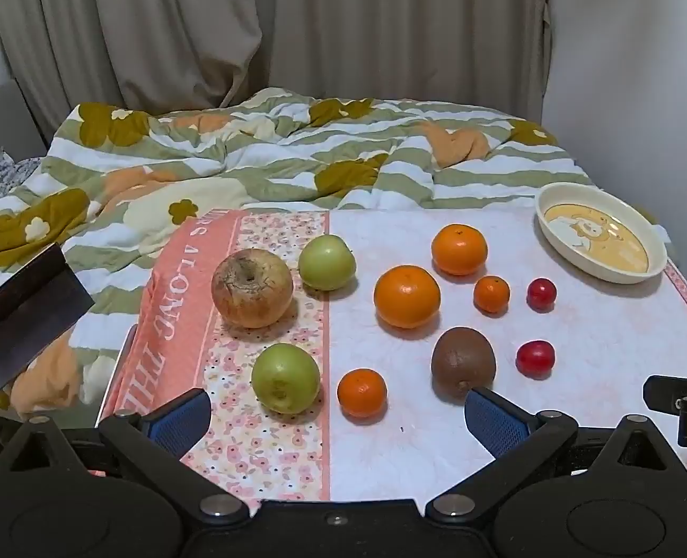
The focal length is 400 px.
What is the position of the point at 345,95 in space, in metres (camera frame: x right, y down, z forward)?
(0.011, -0.740, 1.480)

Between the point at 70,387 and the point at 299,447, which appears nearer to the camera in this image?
the point at 299,447

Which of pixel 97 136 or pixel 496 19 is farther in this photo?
pixel 496 19

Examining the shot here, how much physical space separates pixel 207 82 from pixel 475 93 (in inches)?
42.59

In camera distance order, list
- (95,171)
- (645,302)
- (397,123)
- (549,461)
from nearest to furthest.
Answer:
(549,461), (645,302), (95,171), (397,123)

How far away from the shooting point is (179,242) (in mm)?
441

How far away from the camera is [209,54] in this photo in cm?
117.3

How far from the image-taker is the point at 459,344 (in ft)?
0.971

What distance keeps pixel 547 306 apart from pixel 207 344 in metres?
0.338

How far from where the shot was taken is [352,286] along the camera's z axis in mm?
397

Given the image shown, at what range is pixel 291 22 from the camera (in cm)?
121.3

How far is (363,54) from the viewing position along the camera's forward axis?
4.444 feet

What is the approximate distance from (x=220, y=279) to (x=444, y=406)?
21.2 cm

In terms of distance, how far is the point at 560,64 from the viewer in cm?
115.1

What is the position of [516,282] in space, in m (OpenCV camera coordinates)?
(0.186, 0.002, 0.399)

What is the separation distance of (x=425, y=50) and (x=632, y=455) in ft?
5.218

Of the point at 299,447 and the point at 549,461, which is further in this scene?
the point at 299,447

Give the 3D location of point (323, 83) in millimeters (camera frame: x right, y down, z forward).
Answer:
(-77, -783, 1449)

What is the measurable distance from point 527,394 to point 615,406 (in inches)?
3.62

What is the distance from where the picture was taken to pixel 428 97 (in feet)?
4.855

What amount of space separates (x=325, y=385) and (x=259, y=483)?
97mm

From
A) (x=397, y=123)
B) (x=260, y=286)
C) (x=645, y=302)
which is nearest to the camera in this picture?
(x=260, y=286)

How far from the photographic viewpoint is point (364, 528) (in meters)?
0.054
